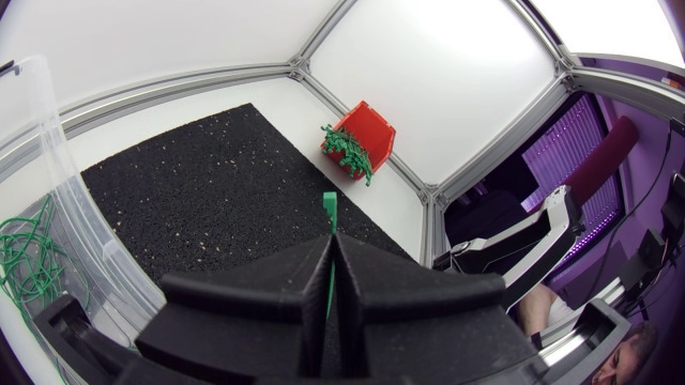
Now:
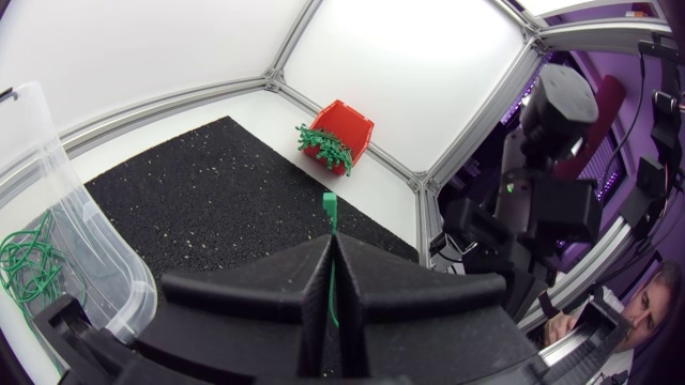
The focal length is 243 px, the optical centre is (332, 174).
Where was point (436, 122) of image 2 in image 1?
[455, 138]
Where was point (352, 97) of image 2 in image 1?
[378, 101]
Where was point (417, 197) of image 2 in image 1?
[426, 209]
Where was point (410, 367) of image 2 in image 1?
on the gripper
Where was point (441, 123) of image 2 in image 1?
[460, 140]
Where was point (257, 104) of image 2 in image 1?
[280, 92]
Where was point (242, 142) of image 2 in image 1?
[263, 135]
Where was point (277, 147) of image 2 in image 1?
[298, 143]
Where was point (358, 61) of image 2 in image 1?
[388, 64]
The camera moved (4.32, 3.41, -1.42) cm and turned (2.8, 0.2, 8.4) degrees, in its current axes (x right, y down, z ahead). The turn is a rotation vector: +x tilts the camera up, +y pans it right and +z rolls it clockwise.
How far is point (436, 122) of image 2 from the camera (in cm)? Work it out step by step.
Same point in image 1: (455, 138)
Lens distortion: too large to triangulate
Depth by eye ≈ 79.3 cm
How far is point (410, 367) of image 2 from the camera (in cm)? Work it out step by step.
Same point in image 1: it moves with the camera, so can't triangulate
Depth by eye ≈ 2.5 cm
